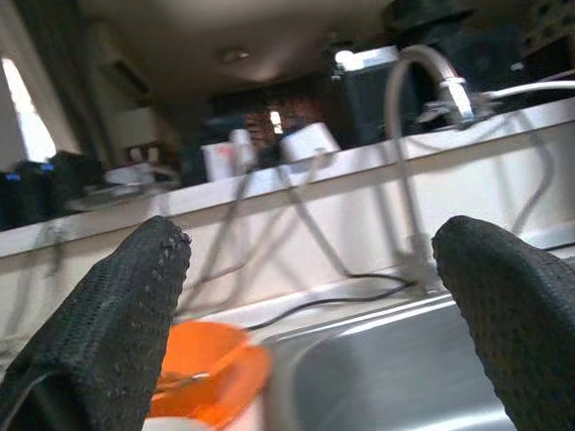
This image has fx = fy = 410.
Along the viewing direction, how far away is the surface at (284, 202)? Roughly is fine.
Around 65 centimetres.
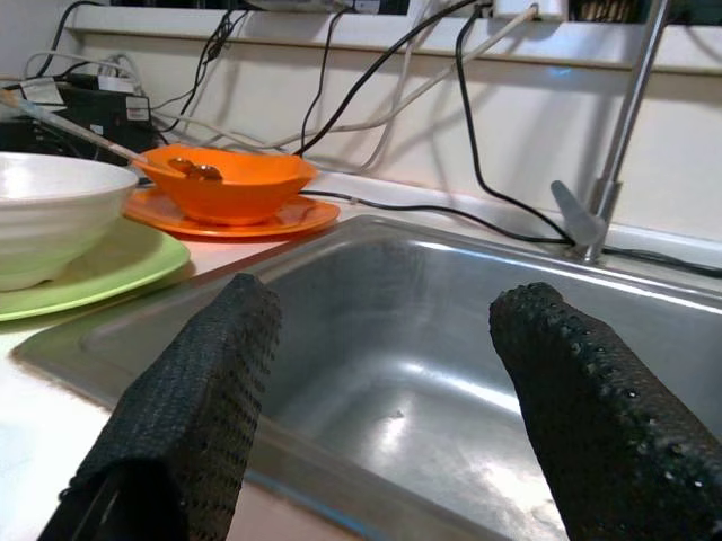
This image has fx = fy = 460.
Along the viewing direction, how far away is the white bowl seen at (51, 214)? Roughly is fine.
Around 24 centimetres.
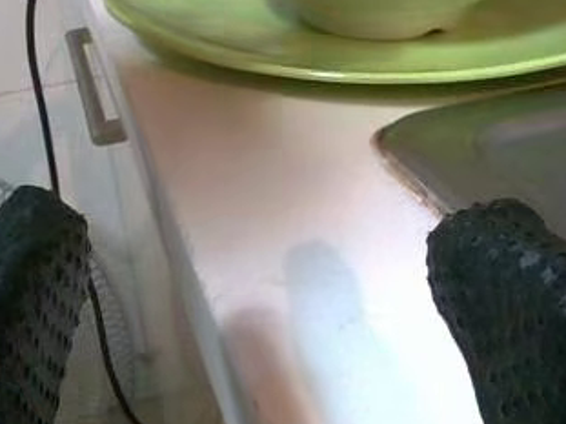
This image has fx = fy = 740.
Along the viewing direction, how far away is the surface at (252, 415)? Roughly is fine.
Around 14 centimetres.
